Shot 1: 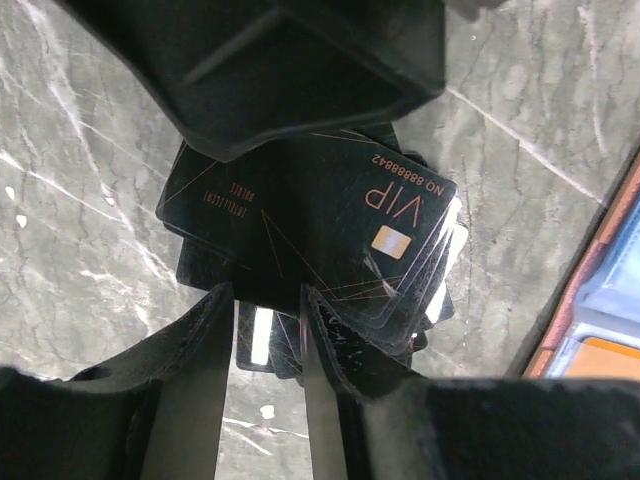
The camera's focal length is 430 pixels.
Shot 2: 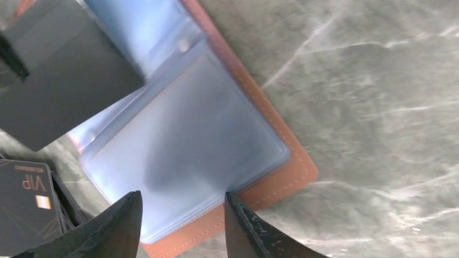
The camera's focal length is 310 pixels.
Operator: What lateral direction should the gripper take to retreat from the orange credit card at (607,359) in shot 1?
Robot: Left.
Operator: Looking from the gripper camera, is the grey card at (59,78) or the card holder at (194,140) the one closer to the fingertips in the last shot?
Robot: The card holder.
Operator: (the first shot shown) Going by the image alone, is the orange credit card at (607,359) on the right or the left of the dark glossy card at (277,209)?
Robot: Right.
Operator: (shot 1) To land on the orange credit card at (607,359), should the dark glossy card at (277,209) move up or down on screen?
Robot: Down.
